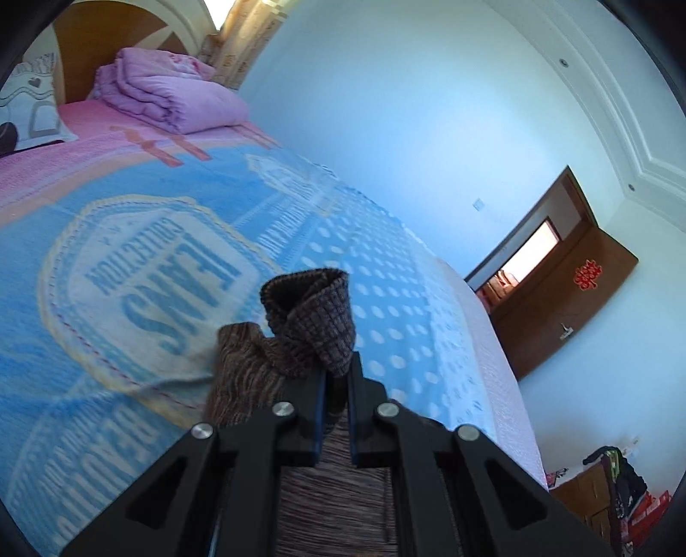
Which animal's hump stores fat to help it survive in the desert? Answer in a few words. the camel
Farther one, the spot at (x=309, y=317) or the point at (x=232, y=320)? the point at (x=232, y=320)
How much distance separates the camera from the folded purple quilt at (x=172, y=94)? Roughly is fine. 17 inches
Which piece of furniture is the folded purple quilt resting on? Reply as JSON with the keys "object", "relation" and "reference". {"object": "folded purple quilt", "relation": "on", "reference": "bed"}
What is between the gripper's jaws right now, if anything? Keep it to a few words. a brownish knitted fabric item
How far is it from the folded purple quilt at (x=172, y=94) over to the spot at (x=309, y=317)? Roughly is fine. 29 inches
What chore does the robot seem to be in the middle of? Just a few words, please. handling or folding clothing
